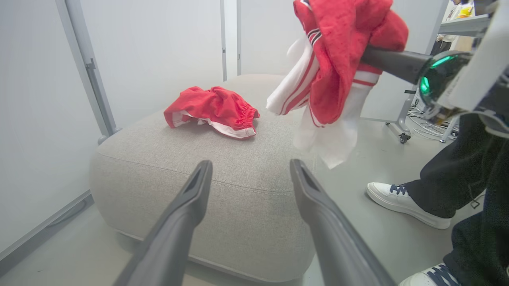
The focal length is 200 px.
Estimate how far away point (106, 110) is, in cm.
67.9
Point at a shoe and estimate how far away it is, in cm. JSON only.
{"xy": [389, 196], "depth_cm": 67.7}
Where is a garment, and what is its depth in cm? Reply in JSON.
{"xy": [327, 84], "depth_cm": 17.0}
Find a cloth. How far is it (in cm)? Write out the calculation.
Pixel: (216, 106)
Edge pixels: (209, 125), (216, 86)
Apparent size = sqrt((216 - 209)**2 + (125 - 86)**2) = 40 px
True size ~ 8.4 cm
Distance from the camera = focal length * true size / apparent size = 200 * 8.4 / 40 = 42.0 cm
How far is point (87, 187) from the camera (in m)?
0.650
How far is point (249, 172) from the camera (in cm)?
34.2
